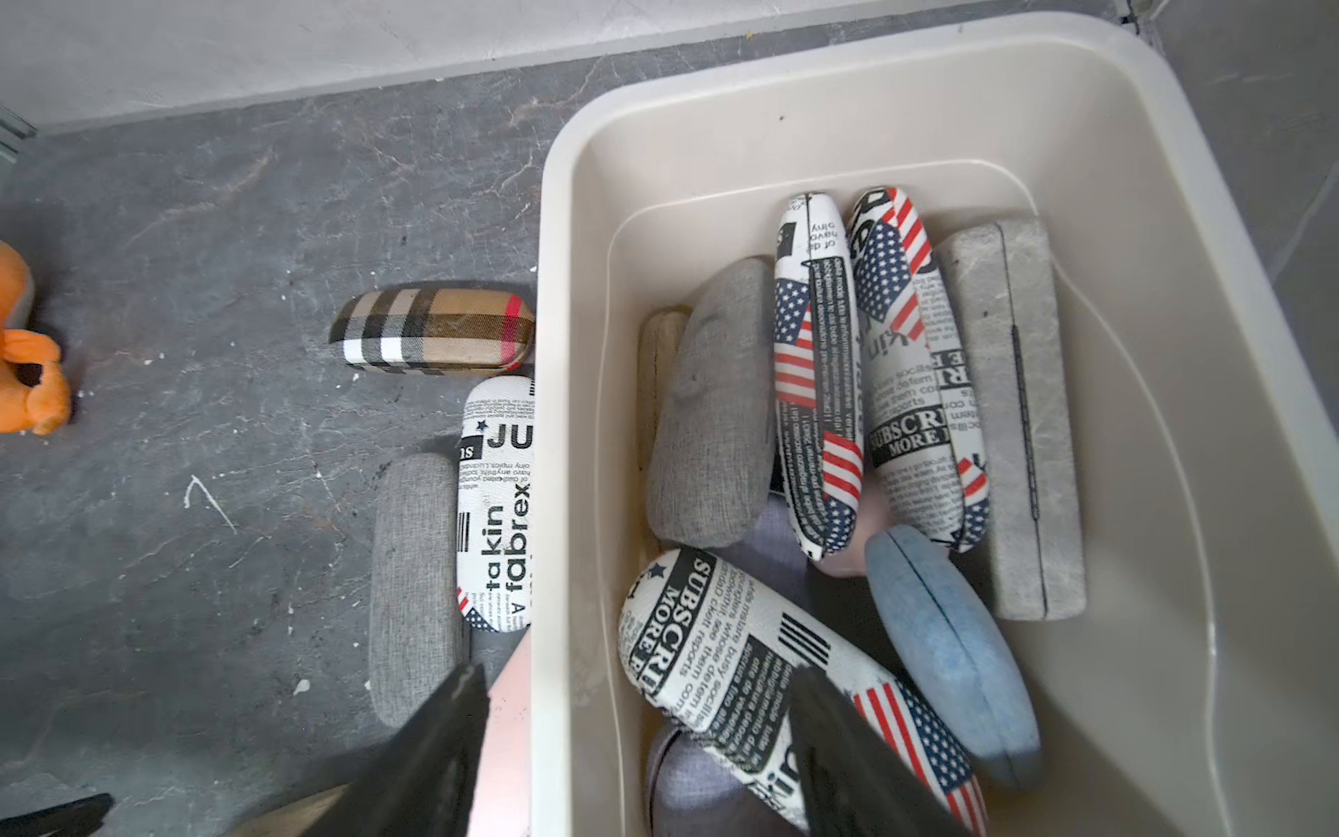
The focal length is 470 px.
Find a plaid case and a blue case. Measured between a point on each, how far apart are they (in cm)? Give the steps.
Plaid case: at (435, 330), depth: about 34.2 cm
Blue case: at (942, 652), depth: about 15.8 cm
Difference across the image: about 28.6 cm
Depth difference = 34.2 - 15.8 = 18.4 cm
Distance = sqrt(difference across the image^2 + depth difference^2) = sqrt(28.6^2 + 18.4^2) = 34.0 cm
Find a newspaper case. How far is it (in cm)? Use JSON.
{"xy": [501, 508], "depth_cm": 30.5}
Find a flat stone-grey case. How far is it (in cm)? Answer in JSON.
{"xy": [1015, 420], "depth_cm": 19.5}
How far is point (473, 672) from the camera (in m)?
0.090
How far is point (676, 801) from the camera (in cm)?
18.5
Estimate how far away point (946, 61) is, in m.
0.182
